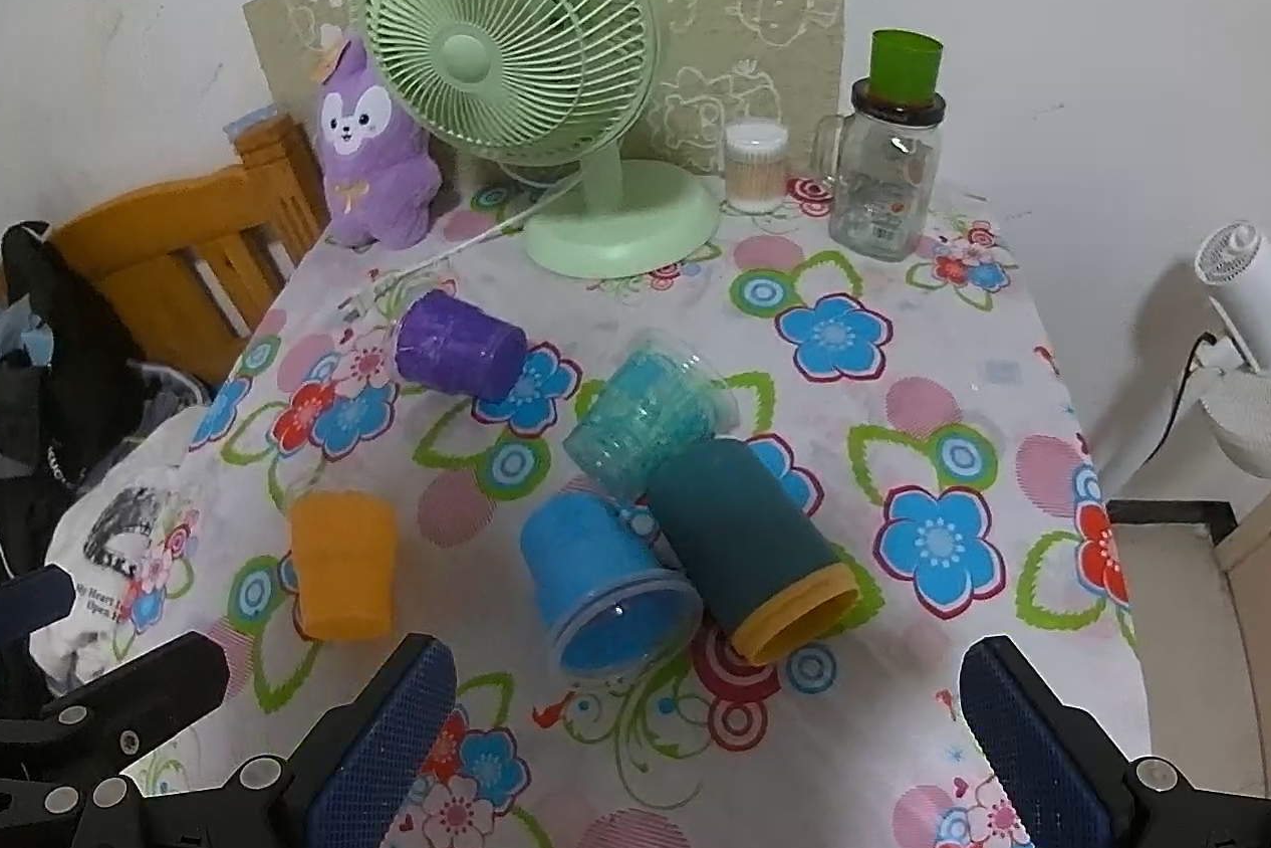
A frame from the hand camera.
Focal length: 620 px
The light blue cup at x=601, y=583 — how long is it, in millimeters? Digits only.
92
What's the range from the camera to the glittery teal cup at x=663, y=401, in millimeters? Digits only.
326
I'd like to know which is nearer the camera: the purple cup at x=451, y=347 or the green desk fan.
green desk fan
